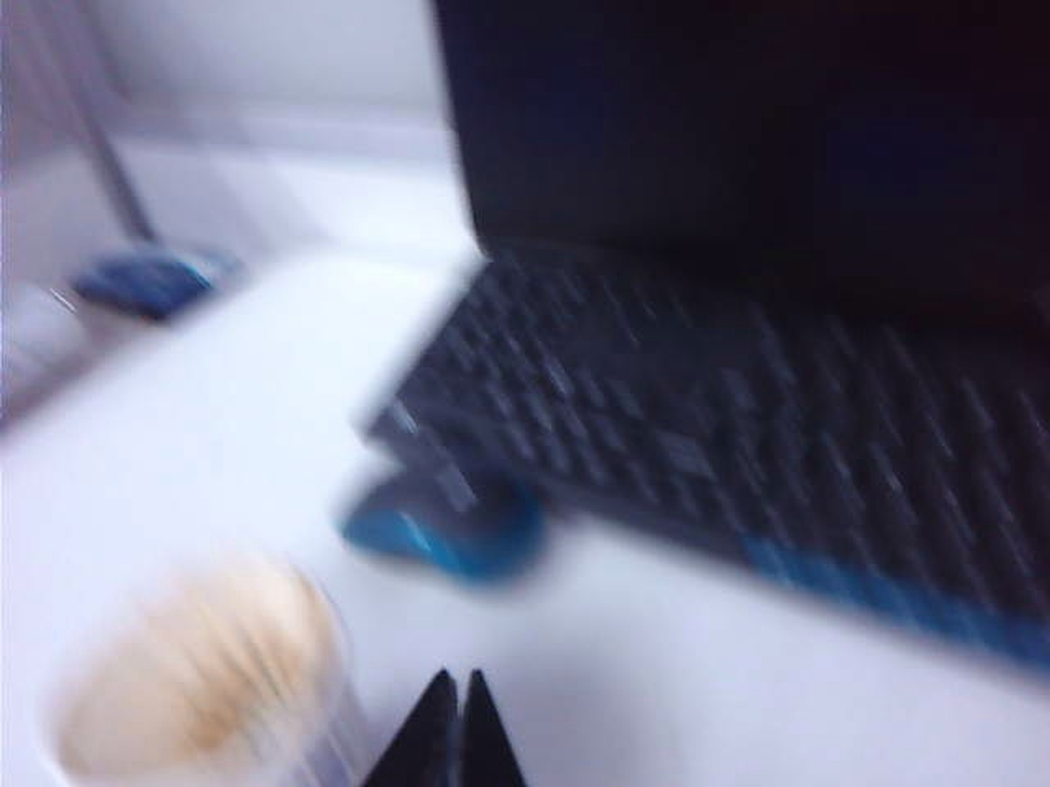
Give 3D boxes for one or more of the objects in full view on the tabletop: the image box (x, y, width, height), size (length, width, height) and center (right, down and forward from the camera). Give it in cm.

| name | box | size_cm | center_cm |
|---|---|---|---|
| blue and black mouse | [341, 462, 200, 118] | [8.4, 4.2, 4.0] | [-3.6, 6.2, 32.0] |

